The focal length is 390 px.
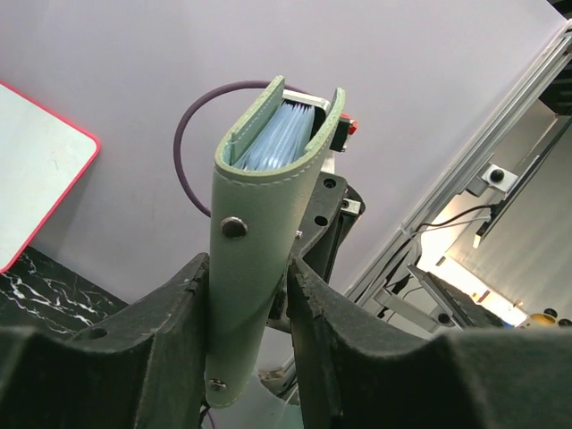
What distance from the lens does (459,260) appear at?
3678mm

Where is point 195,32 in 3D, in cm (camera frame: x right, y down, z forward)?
(-16.6, -33.1, 69.1)

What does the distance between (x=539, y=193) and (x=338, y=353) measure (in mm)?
3785

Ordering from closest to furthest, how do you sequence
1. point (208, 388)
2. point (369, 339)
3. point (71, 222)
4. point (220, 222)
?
1. point (369, 339)
2. point (220, 222)
3. point (208, 388)
4. point (71, 222)

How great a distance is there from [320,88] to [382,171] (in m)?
0.207

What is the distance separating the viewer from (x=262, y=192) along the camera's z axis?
3.44 inches

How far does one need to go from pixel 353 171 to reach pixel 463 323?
1.130 ft

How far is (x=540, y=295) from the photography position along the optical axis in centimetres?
288.0

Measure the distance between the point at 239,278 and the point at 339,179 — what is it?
0.157 metres

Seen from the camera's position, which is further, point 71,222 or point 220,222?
point 71,222

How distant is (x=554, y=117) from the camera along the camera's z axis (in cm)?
315.7

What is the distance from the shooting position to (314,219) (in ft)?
0.722

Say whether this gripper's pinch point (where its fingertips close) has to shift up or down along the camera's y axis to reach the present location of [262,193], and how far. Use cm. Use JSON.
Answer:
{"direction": "up", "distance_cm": 2.4}

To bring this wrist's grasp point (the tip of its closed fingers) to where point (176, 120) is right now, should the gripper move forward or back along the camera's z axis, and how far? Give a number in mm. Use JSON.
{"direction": "forward", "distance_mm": 578}

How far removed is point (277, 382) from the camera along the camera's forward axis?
0.867 metres

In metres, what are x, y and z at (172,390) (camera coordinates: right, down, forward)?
(-0.023, 0.036, 0.076)

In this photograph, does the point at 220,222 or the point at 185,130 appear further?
the point at 185,130

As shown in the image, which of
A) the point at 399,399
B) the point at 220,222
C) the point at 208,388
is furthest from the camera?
the point at 208,388

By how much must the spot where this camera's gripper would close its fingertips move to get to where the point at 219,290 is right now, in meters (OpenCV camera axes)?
(-0.004, 0.002, -0.040)

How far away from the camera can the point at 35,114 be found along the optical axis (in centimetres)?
67.1

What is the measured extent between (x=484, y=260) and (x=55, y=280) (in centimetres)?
347.7

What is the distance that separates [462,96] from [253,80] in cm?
40.5

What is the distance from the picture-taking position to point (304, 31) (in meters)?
0.707

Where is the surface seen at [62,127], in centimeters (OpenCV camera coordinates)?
(-41.7, -16.3, 68.6)

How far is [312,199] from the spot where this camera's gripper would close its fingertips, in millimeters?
92

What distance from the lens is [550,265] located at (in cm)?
292.1
